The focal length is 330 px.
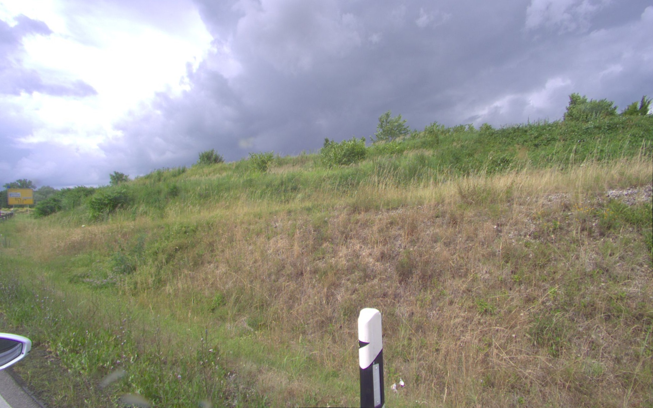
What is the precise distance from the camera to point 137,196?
25.0m

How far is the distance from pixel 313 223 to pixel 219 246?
269 cm

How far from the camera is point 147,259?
899 cm

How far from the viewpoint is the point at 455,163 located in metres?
14.3

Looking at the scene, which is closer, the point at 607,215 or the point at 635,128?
the point at 607,215

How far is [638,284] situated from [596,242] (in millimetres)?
880

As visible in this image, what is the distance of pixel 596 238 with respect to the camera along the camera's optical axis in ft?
16.3

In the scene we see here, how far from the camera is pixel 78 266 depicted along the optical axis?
9.77 meters

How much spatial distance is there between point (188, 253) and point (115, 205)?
18.5m

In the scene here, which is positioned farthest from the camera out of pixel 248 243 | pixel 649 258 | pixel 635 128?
pixel 635 128

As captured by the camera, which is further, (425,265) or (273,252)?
(273,252)

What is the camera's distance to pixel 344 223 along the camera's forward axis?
720cm

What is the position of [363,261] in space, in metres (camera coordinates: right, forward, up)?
(0.68, 6.29, -0.92)

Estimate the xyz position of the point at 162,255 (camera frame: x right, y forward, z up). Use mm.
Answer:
(-4444, 9030, -1174)

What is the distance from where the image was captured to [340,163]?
69.5 feet

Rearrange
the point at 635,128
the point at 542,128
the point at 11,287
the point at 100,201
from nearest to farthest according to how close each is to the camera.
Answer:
the point at 11,287 < the point at 635,128 < the point at 542,128 < the point at 100,201

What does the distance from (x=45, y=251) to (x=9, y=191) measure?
81.6 meters

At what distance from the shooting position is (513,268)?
16.2ft

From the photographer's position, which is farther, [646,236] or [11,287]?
[11,287]

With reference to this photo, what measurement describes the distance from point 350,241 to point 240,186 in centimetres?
1409

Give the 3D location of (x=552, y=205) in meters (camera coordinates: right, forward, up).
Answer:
(3.97, 5.87, 0.09)

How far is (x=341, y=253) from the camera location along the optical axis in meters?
6.71

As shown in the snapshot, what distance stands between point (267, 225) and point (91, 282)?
4542 mm
